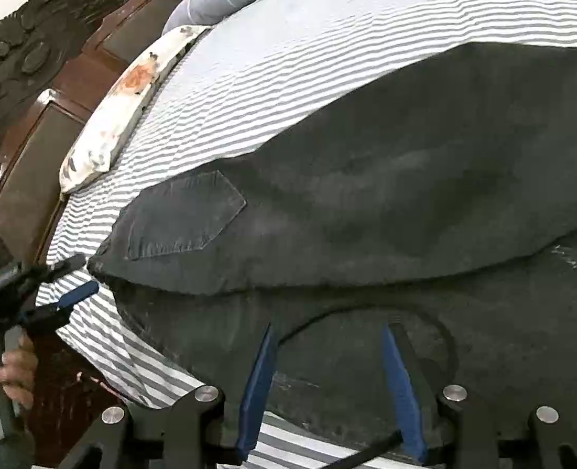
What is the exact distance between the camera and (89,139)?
702 millimetres

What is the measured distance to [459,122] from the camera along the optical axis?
19.8cm

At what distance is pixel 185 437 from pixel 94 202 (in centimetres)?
77.8

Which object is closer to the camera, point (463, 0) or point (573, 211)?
point (573, 211)

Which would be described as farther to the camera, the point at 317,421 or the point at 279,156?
the point at 279,156

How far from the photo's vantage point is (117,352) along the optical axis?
0.37 metres

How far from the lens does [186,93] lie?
63.6cm

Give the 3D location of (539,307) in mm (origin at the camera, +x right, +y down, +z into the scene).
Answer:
(140, 41, 138)

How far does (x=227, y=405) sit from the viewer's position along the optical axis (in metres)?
0.07

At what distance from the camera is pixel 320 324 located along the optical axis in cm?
21.7

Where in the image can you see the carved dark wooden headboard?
(15, 67)

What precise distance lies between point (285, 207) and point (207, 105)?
343 millimetres

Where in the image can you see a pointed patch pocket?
(183, 218)

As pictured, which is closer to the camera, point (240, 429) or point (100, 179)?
point (240, 429)

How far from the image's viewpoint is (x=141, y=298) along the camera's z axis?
0.35 meters

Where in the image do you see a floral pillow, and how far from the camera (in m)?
(131, 97), 0.744 m

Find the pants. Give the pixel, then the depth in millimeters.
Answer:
[433,185], 210 millimeters

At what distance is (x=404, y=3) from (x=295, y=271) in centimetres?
41.4

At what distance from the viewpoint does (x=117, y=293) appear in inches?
15.13

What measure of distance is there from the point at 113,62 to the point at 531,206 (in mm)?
1501

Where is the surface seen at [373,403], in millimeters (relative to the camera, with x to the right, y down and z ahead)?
(50, 104, 173)
